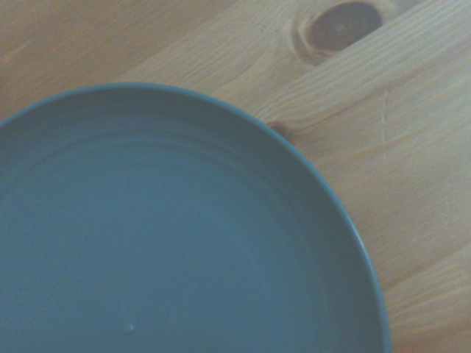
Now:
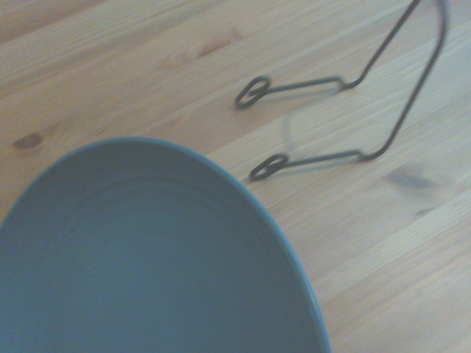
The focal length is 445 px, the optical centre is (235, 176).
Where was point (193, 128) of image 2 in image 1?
out of view
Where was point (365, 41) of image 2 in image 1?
out of view
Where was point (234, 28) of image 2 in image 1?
out of view
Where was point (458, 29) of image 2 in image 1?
out of view
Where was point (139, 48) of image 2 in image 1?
out of view
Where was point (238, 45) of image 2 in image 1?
out of view
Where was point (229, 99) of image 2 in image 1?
out of view
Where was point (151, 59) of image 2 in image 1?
out of view
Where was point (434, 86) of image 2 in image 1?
out of view
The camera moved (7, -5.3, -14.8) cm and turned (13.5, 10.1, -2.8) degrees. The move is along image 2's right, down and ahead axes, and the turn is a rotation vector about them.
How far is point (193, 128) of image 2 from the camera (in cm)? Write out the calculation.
In image 1: out of view, so can't triangulate
Depth ≈ 43.6 cm
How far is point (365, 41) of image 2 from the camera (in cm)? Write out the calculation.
In image 1: out of view, so can't triangulate
Depth ≈ 47.8 cm
